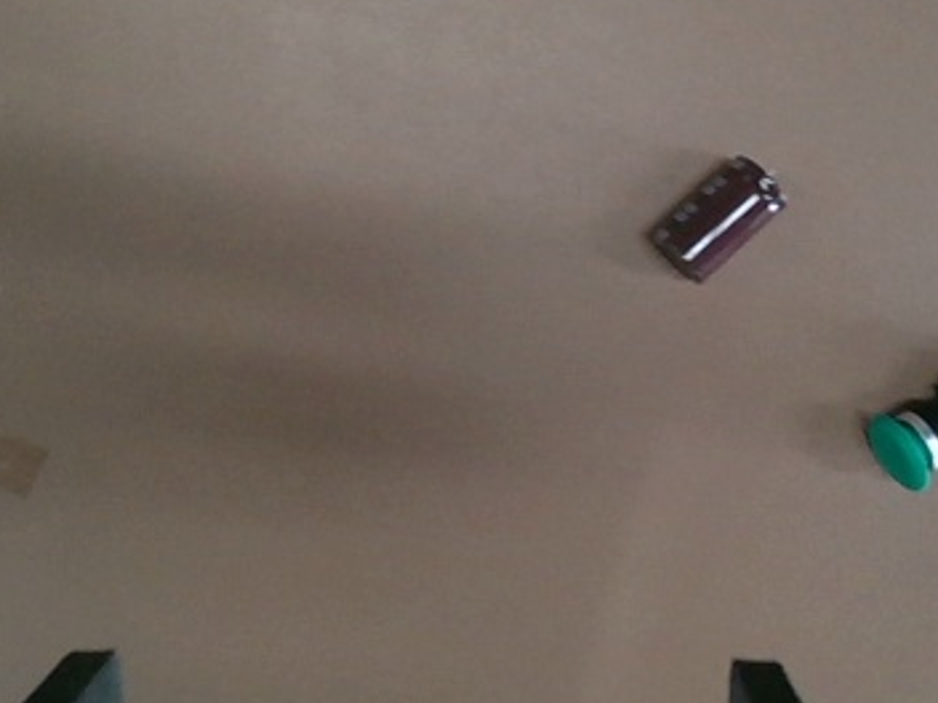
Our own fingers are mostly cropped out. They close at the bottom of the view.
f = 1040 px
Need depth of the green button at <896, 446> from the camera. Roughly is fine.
About 47 centimeters
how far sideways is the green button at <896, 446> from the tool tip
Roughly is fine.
19 centimeters to the right
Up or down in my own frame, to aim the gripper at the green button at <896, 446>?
Down
